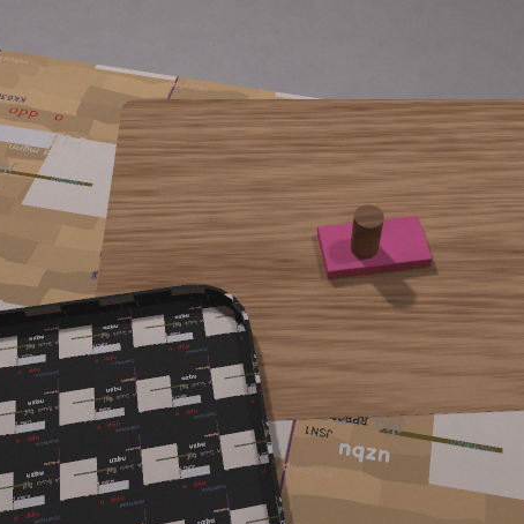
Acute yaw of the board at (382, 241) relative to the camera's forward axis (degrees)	84
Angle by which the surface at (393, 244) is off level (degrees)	0
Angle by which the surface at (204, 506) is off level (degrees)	0
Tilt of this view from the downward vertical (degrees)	37
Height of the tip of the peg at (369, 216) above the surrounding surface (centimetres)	4.0
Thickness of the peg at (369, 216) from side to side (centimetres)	2.4
